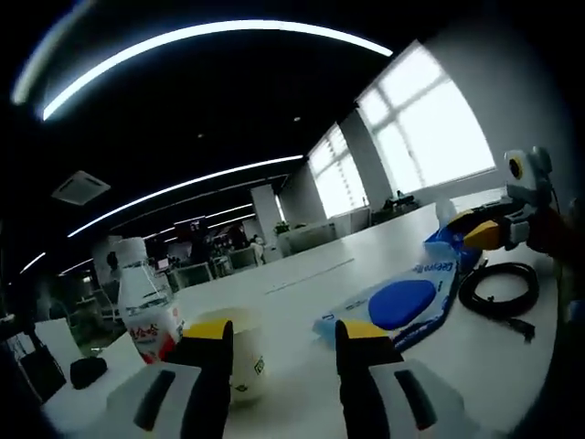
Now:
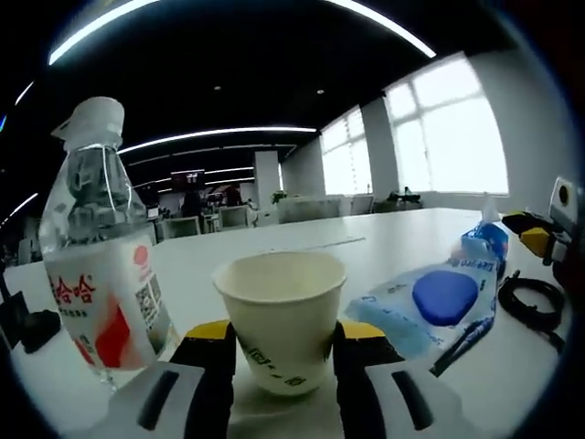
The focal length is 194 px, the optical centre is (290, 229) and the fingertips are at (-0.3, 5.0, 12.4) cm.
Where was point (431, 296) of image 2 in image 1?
[384, 306]
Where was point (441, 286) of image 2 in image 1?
[395, 296]
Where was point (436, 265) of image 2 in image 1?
[401, 275]
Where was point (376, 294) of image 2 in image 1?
[335, 313]
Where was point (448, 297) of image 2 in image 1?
[400, 305]
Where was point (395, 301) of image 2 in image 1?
[352, 315]
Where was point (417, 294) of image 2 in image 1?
[371, 306]
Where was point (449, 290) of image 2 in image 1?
[403, 298]
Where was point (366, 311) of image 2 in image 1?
[326, 328]
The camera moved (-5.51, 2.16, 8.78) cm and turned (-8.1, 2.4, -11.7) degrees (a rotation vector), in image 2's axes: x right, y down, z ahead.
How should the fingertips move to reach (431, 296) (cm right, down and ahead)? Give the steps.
In image 1: (384, 306)
Lens distortion: too large to triangulate
Estimated depth: about 15.9 cm
Right of the camera: about 15.3 cm
Down from the camera: about 7.3 cm
Offset = (right, down, depth) - fingertips = (15.3, 7.3, 15.9) - (-0.3, 5.0, 12.4) = (15.6, 2.3, 3.5) cm
Between the fingers? no
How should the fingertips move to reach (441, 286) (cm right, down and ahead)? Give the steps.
In image 1: (395, 296)
Lens distortion: too large to triangulate
Estimated depth: about 17.0 cm
Right of the camera: about 18.0 cm
Down from the camera: about 6.8 cm
Offset = (right, down, depth) - fingertips = (18.0, 6.8, 17.0) - (-0.3, 5.0, 12.4) = (18.3, 1.8, 4.6) cm
Between the fingers? no
